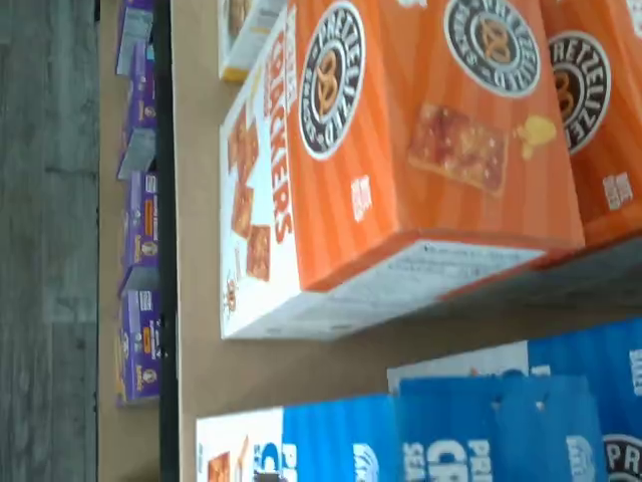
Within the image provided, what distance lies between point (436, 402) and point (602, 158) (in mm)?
152

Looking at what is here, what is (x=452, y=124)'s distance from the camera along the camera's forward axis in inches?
7.48

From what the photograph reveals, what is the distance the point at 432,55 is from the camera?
19.6cm

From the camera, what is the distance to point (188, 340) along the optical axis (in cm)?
34.9

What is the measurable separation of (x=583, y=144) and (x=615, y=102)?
0.021 meters

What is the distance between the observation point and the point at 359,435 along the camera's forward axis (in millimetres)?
169

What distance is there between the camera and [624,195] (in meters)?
0.244

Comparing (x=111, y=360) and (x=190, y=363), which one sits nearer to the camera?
(x=190, y=363)

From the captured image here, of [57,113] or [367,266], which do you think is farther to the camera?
[57,113]

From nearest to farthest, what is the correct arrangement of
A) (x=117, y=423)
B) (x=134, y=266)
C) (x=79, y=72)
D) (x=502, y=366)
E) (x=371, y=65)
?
(x=371, y=65) < (x=502, y=366) < (x=134, y=266) < (x=117, y=423) < (x=79, y=72)

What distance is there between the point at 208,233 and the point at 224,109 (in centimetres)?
8.7

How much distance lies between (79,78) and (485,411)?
1.148 meters

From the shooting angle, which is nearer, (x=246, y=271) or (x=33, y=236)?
(x=246, y=271)

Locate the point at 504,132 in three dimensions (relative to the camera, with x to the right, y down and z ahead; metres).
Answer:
(0.057, -0.039, 0.197)

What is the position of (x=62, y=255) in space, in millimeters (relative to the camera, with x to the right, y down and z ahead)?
(-447, 6, 1020)

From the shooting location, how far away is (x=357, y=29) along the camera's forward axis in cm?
20.6

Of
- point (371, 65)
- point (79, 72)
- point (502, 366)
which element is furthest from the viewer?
point (79, 72)

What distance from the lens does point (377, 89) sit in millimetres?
190

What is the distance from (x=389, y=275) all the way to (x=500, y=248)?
0.043 metres

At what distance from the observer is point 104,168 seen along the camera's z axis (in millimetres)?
1029

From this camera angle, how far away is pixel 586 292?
1.254 feet

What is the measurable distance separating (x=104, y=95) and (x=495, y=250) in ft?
3.312

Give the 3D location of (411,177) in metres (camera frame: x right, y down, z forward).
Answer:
(0.024, -0.022, 0.179)
